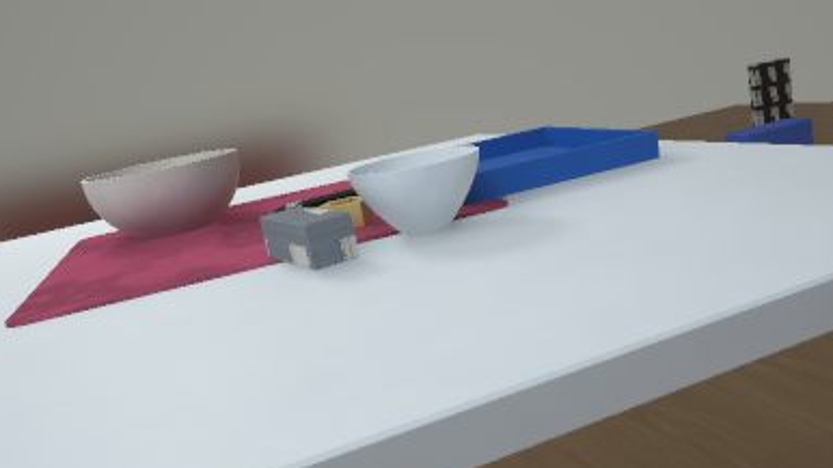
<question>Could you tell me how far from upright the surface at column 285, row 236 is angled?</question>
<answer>0°</answer>
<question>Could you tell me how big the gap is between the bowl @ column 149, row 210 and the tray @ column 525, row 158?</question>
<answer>6.2 inches</answer>
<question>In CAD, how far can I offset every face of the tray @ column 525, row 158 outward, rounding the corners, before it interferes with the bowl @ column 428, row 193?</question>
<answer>1.0 inches</answer>
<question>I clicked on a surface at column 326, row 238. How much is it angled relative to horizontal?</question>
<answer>90°</answer>
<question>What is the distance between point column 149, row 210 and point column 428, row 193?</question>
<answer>13.2 inches</answer>
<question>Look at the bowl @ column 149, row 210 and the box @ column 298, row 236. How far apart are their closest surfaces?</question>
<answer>7.9 inches</answer>
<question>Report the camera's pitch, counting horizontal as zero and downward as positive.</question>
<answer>12°</answer>
